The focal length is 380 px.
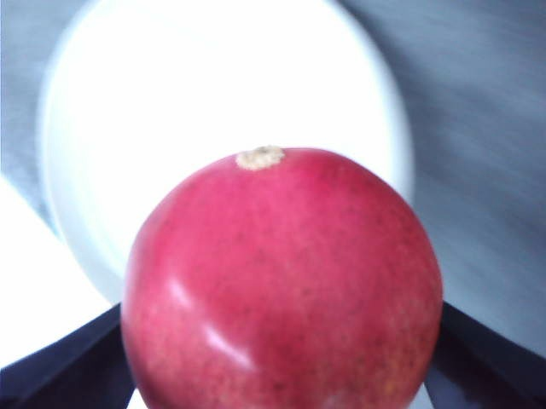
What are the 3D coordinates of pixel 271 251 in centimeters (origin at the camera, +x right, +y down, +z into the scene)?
(-0.2, 0.9, 7.1)

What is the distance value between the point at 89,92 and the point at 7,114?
0.083 meters

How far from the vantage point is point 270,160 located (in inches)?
3.29

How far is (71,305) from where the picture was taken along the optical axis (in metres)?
0.260

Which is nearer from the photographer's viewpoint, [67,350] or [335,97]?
[67,350]

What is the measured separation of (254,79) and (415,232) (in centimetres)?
14.3

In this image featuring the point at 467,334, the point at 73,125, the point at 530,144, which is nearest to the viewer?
the point at 467,334

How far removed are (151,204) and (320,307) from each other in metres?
0.181

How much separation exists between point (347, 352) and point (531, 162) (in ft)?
0.502

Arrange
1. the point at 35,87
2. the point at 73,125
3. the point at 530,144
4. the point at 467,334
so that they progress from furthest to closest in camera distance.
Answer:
the point at 35,87 > the point at 73,125 > the point at 530,144 > the point at 467,334

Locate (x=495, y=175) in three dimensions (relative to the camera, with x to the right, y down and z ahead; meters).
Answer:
(0.099, -0.013, 0.178)

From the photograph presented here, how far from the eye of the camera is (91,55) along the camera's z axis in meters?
0.210

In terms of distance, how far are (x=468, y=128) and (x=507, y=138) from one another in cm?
1.7

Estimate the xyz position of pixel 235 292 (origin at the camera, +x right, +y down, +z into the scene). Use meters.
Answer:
(-0.008, 0.016, 0.068)

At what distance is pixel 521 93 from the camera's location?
0.171 m

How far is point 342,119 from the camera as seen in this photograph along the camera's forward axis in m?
0.191

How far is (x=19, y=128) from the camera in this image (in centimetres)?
25.3

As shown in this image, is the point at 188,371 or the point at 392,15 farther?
the point at 392,15

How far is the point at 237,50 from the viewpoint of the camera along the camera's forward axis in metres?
0.203

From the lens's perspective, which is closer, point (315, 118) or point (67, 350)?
point (67, 350)

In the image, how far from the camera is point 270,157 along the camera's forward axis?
0.276ft

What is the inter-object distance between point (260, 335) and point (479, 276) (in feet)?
0.513

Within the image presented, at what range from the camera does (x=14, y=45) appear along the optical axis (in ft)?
0.807
